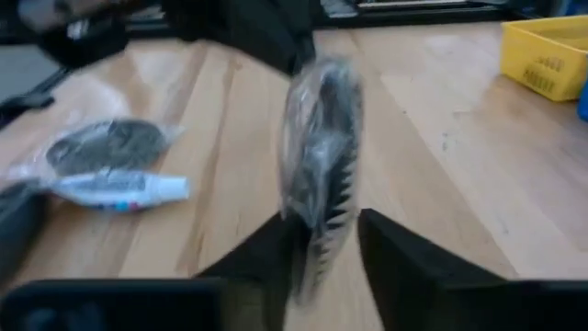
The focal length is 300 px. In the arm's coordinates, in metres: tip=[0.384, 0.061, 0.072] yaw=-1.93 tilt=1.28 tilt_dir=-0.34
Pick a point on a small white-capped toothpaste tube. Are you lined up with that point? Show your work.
Small white-capped toothpaste tube: pixel (115, 189)
Spot straight below the gripper: (324, 219)
Error right in the picture ≈ -0.137 m
Error up in the picture ≈ 0.078 m
Picture right, in the arm's axes = (cos(yaw), sin(yaw)) = (cos(-1.93), sin(-1.93)) = (-0.352, -0.936)
Picture up, in the arm's axes = (-sin(yaw), cos(yaw)) = (0.936, -0.352)
Move = error right × picture right + error up × picture up = -0.137 × (-0.352, -0.936) + 0.078 × (0.936, -0.352) = (0.121, 0.101) m
Goal = tip + move = (0.384, 0.061) + (0.121, 0.101) = (0.505, 0.162) m
Distance to move = √(0.121² + 0.101²) = 0.158 m
Lined up (within 0.02 m)? 0.158 ≥ 0.02, so no
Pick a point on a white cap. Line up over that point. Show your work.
White cap: pixel (172, 187)
Spot straight below the gripper: (324, 219)
Error right in the picture ≈ -0.101 m
Error up in the picture ≈ 0.083 m
Picture right, in the arm's axes = (cos(yaw), sin(yaw)) = (cos(-1.93), sin(-1.93)) = (-0.352, -0.936)
Picture up, in the arm's axes = (-sin(yaw), cos(yaw)) = (0.936, -0.352)
Move = error right × picture right + error up × picture up = -0.101 × (-0.352, -0.936) + 0.083 × (0.936, -0.352) = (0.113, 0.065) m
Goal = tip + move = (0.384, 0.061) + (0.113, 0.065) = (0.497, 0.126) m
Distance to move = √(0.113² + 0.065²) = 0.130 m
Lined up before moving (within 0.02 m)? 0.130 ≥ 0.02, so no
